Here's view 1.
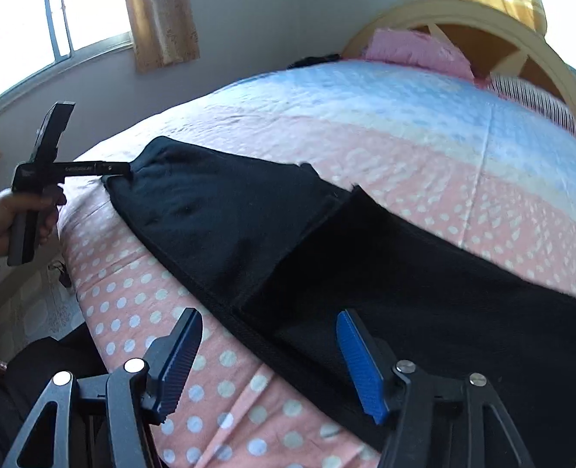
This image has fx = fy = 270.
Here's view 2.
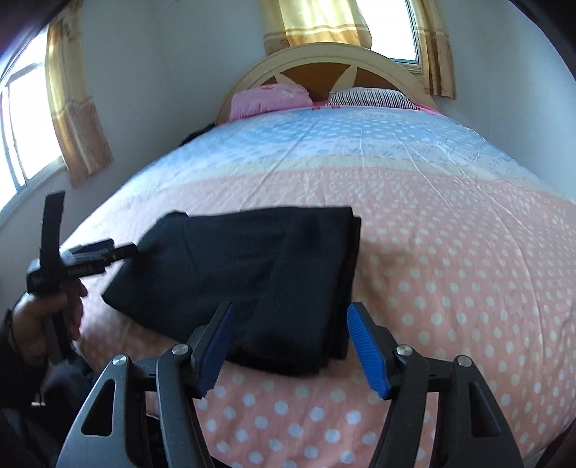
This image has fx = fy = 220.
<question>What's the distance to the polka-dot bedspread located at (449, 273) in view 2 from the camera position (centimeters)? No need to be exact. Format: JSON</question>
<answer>{"answer_cm": 17}</answer>
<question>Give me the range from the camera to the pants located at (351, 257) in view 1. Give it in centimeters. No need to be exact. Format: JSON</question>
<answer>{"answer_cm": 17}</answer>
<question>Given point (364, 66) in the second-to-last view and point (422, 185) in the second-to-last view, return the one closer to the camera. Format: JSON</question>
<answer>{"answer": "point (422, 185) in the second-to-last view"}</answer>
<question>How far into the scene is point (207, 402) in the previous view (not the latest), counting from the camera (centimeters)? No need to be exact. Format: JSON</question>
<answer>{"answer_cm": 11}</answer>
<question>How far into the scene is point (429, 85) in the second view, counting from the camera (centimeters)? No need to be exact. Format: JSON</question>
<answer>{"answer_cm": 109}</answer>
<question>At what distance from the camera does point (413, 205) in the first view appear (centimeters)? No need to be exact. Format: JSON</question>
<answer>{"answer_cm": 22}</answer>
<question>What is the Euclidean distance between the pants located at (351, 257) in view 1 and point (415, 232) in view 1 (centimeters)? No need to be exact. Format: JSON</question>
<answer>{"answer_cm": 6}</answer>
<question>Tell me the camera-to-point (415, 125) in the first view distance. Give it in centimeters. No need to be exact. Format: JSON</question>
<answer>{"answer_cm": 37}</answer>
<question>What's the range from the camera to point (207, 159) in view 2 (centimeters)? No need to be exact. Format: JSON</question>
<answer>{"answer_cm": 59}</answer>
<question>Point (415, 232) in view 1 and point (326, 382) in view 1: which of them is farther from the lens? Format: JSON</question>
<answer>{"answer": "point (415, 232) in view 1"}</answer>
